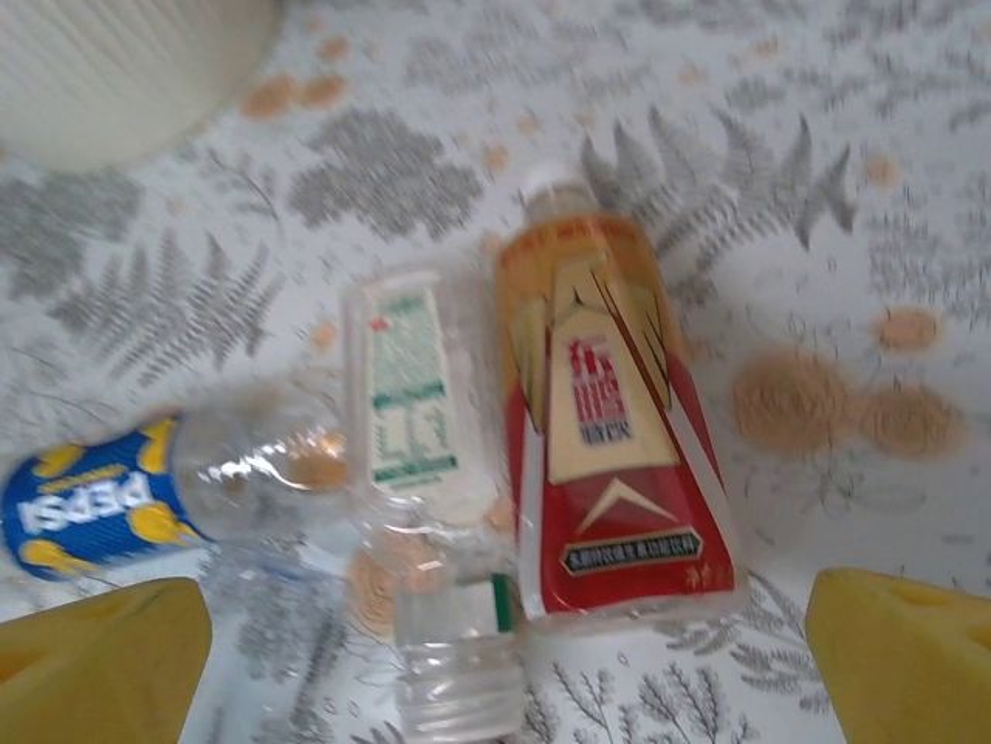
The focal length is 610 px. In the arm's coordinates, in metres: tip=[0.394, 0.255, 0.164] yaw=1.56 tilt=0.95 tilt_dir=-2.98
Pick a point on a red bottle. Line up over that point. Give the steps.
Red bottle: pixel (596, 434)
Going straight down, the gripper lands at: (599, 654)
Error right in the picture ≈ 0.010 m
Error up in the picture ≈ 0.056 m
Picture right, in the arm's axes = (cos(yaw), sin(yaw)) = (cos(1.56), sin(1.56)) = (0.011, 1.000)
Picture up, in the arm's axes = (-sin(yaw), cos(yaw)) = (-1.000, 0.011)
Move = error right × picture right + error up × picture up = 0.010 × (0.011, 1.000) + 0.056 × (-1.000, 0.011) = (-0.056, 0.011) m
Target = tip + move = (0.394, 0.255) + (-0.056, 0.011) = (0.338, 0.266) m
Distance to move = √((-0.056)² + 0.011²) = 0.057 m
Lined up before the move (within 0.02 m)? 0.057 ≥ 0.02, so no
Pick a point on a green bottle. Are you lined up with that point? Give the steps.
Green bottle: pixel (406, 388)
Going straight down, the gripper lands at: (599, 654)
Error right in the picture ≈ -0.053 m
Error up in the picture ≈ 0.081 m
Picture right, in the arm's axes = (cos(yaw), sin(yaw)) = (cos(1.56), sin(1.56)) = (0.011, 1.000)
Picture up, in the arm's axes = (-sin(yaw), cos(yaw)) = (-1.000, 0.011)
Move = error right × picture right + error up × picture up = -0.053 × (0.011, 1.000) + 0.081 × (-1.000, 0.011) = (-0.082, -0.052) m
Target = tip + move = (0.394, 0.255) + (-0.082, -0.052) = (0.312, 0.203) m
Distance to move = √((-0.082)² + (-0.052)²) = 0.097 m
Lined up (within 0.02 m)? 0.097 ≥ 0.02, so no
